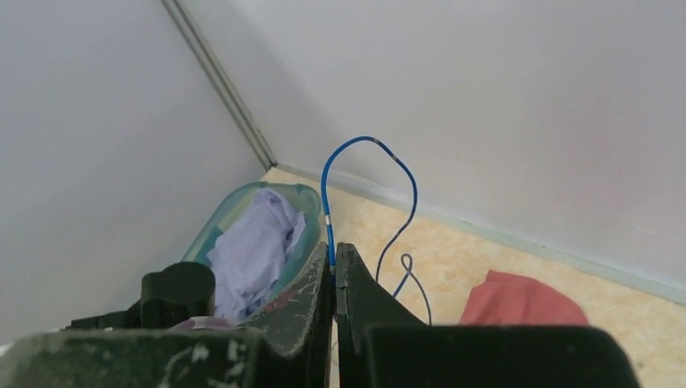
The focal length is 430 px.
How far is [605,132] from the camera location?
515 mm

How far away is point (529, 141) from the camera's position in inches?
23.50

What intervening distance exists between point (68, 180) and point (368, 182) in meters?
0.595

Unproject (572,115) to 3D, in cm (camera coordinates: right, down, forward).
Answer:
(28.9, -9.8, 52.7)

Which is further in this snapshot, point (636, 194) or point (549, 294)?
point (549, 294)

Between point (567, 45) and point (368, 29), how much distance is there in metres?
0.279

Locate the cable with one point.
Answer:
(325,193)

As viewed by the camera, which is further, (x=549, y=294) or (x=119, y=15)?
(x=119, y=15)

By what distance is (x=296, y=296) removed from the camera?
0.094m

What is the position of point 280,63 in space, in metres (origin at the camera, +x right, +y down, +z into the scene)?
(-0.123, -0.254, 0.830)

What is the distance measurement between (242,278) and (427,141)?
41.2 centimetres

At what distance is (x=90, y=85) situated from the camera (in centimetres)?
79.1

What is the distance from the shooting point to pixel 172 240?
100.8 cm

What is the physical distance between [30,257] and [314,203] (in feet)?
1.760

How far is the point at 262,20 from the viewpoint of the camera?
2.511 ft

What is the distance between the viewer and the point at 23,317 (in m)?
0.815

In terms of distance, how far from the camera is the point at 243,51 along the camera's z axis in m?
0.875

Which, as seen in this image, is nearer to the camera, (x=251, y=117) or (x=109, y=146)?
(x=109, y=146)
